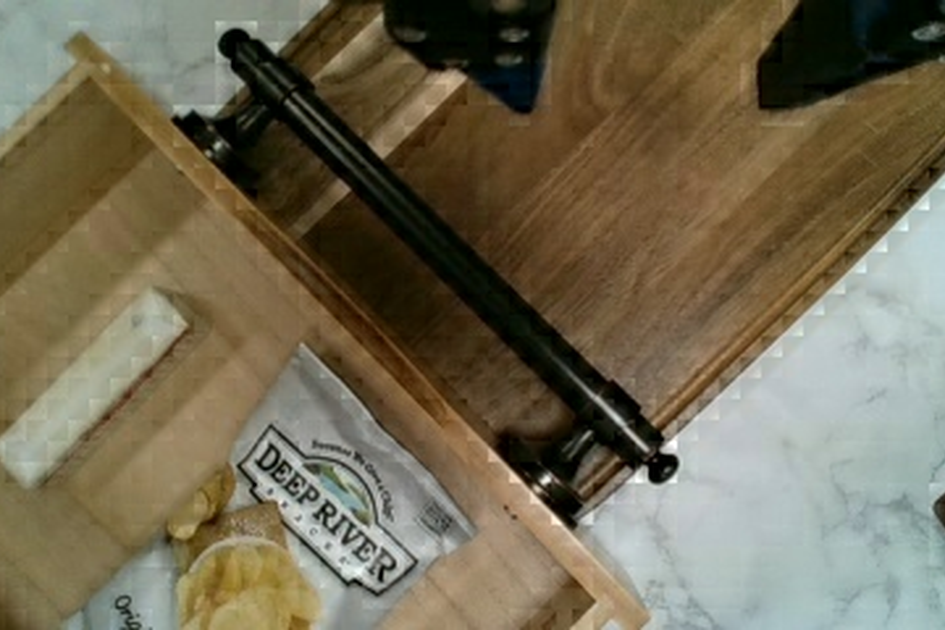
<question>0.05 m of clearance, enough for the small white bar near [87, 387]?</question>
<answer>Yes</answer>
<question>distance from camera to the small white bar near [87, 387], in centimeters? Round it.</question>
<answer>Roughly 40 cm</answer>
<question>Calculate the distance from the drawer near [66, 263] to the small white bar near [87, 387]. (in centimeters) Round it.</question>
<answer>Roughly 8 cm</answer>
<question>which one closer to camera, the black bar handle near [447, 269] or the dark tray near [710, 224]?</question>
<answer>The black bar handle</answer>
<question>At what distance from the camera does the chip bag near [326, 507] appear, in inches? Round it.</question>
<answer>Roughly 15 in</answer>
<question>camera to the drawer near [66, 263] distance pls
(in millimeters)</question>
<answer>Roughly 445 mm</answer>
